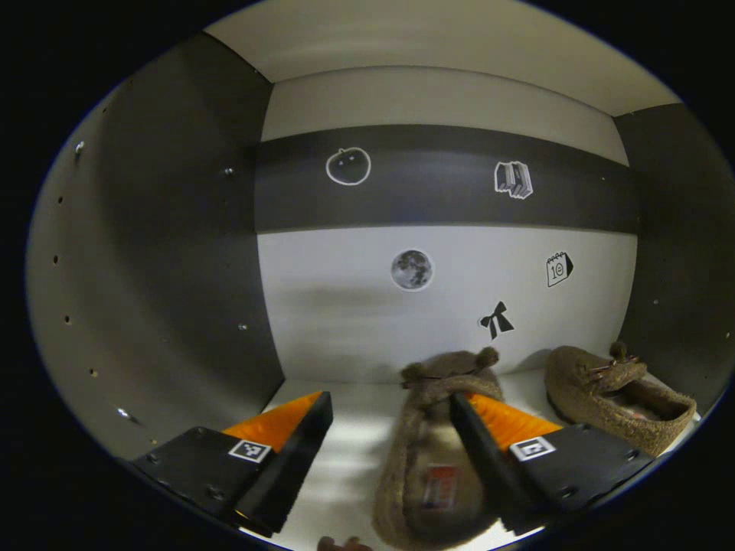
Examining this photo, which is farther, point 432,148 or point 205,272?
point 432,148

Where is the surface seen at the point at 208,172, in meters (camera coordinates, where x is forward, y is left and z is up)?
(0.159, 0.138, 0.099)

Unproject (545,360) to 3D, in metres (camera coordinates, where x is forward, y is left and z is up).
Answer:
(0.237, -0.227, -0.125)

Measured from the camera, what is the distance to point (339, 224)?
0.764 ft

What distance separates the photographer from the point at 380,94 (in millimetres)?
194

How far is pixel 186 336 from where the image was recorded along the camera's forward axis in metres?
0.141

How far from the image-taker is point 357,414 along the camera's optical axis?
0.219 m

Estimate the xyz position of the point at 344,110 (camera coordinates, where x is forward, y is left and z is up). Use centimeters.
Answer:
(20.4, 2.9, 19.8)

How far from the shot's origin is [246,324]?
0.741ft

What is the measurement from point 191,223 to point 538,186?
323mm

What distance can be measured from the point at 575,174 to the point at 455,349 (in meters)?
0.274

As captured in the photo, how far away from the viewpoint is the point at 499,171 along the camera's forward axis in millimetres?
198

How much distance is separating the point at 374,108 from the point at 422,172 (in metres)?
0.099

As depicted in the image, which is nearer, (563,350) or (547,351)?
(563,350)

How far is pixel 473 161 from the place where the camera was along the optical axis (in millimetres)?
200

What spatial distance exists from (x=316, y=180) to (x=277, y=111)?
12.7 cm

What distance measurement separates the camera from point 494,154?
19.4 cm

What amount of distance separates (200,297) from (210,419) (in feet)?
0.388

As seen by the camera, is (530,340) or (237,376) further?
(530,340)

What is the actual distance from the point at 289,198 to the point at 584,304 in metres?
0.374

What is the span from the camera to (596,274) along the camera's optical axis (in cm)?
20.3

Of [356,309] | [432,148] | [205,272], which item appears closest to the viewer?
[205,272]

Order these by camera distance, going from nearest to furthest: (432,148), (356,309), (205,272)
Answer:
(205,272)
(432,148)
(356,309)
